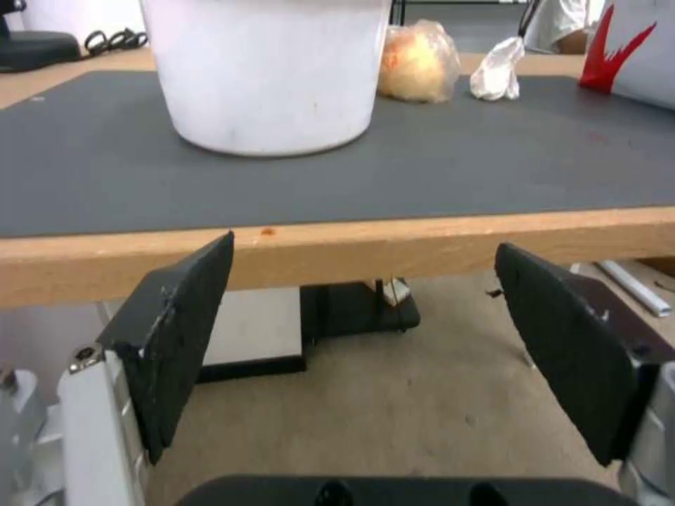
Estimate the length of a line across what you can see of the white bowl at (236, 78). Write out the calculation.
Real size ~ 18.0 cm
Edges: (159, 78), (377, 78)
Apparent size = 377 - 159 = 218 px
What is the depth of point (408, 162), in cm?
28.2
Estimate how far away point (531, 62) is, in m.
0.71
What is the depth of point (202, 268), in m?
0.10
